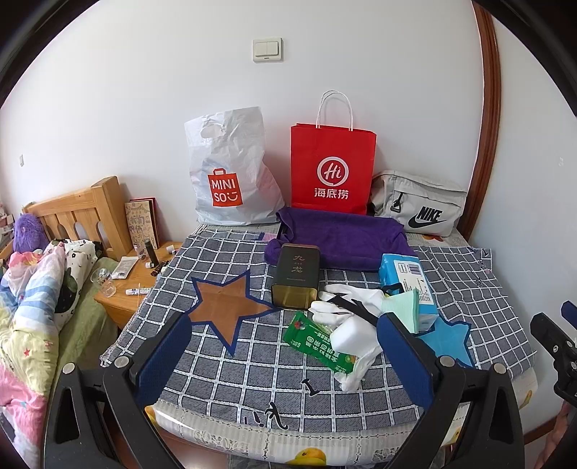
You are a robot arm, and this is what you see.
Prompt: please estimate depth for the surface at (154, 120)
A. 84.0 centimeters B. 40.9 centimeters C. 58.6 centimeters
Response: C

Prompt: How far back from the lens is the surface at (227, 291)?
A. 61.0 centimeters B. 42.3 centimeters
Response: B

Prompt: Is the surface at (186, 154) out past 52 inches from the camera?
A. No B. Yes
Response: A

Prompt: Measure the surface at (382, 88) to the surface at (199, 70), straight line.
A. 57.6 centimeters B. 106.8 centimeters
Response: A

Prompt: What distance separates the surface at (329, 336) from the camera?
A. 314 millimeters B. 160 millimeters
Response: A

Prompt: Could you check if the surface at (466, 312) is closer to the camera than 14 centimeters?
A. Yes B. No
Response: B

